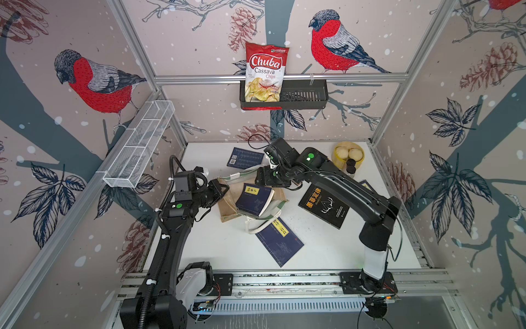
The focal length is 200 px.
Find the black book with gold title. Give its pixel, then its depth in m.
(330, 209), 0.922 m
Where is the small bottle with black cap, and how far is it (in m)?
(351, 169), 0.978 m
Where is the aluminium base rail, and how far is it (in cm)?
(285, 287), 74.4 cm
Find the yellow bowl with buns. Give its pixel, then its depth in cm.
(343, 151), 109.3 cm
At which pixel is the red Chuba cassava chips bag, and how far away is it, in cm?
(265, 64), 83.9 cm
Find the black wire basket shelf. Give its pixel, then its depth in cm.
(304, 94), 95.8 cm
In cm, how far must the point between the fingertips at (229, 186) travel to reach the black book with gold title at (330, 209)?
47.7
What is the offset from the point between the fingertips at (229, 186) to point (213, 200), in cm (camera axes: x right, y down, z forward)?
-3.9, 3.5, -9.4
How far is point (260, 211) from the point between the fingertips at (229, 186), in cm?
16.6
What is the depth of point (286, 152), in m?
0.555
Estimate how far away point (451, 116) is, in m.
0.727
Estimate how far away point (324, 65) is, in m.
0.938
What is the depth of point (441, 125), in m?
0.766
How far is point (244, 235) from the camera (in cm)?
87.9
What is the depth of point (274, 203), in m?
0.855
